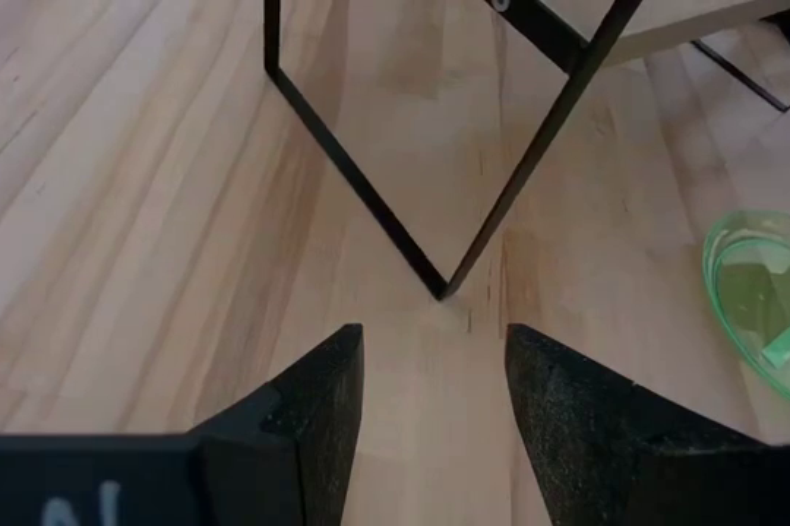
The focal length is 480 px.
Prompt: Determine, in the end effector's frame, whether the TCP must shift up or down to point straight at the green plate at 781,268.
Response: down

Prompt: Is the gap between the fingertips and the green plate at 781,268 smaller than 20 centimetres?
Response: nope

